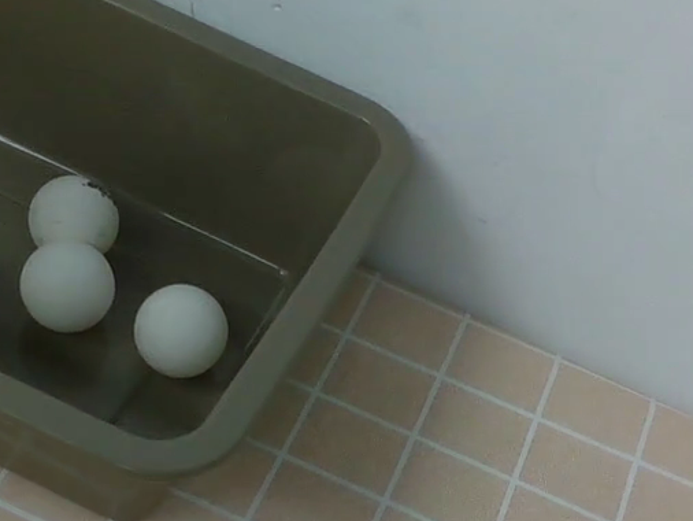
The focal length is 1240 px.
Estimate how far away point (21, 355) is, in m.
0.542
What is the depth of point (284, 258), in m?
0.599
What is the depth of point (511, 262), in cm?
58.3
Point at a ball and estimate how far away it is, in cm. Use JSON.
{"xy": [181, 320], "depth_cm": 52.4}
